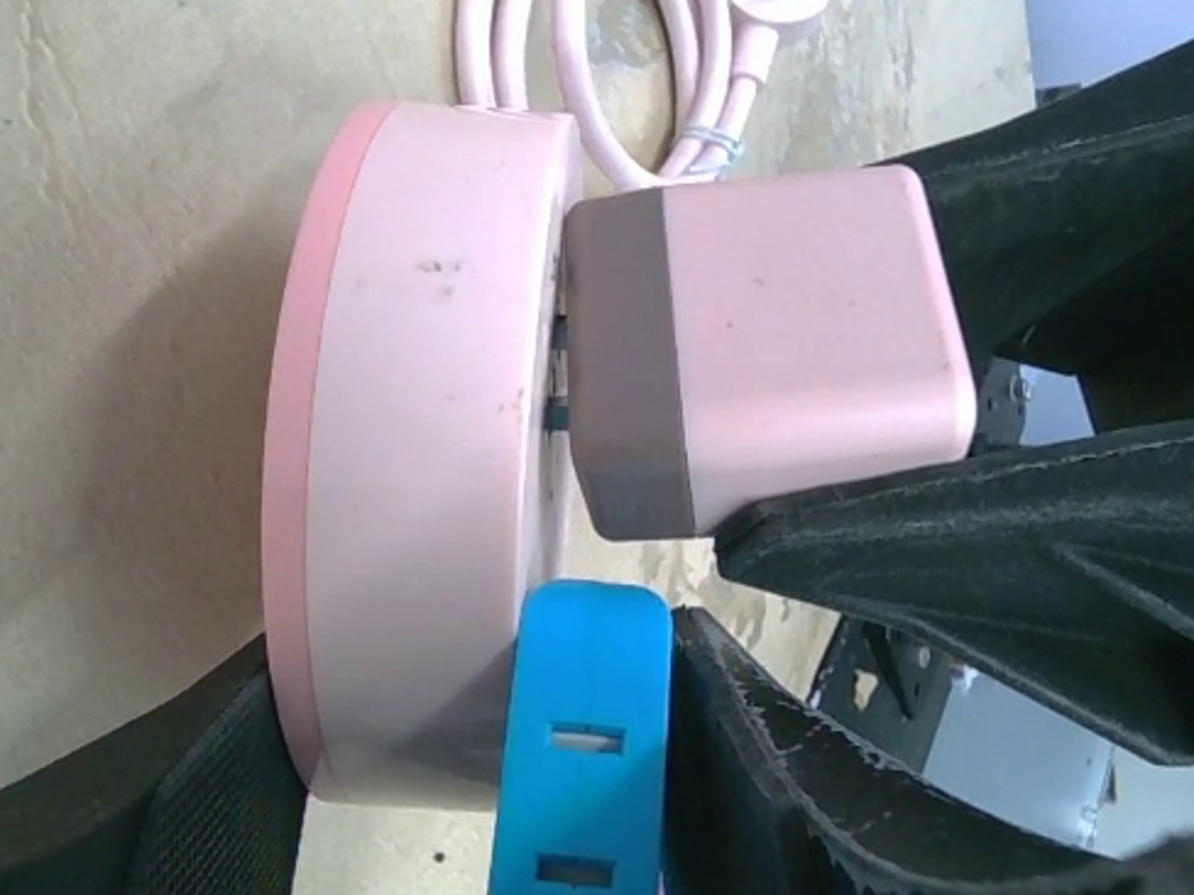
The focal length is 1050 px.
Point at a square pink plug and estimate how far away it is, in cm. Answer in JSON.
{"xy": [774, 346], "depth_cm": 11.8}
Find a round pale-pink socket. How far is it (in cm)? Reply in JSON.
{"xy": [419, 419], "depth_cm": 10.7}
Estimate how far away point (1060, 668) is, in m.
0.142
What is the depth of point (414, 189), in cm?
11.6
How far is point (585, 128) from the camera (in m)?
0.237
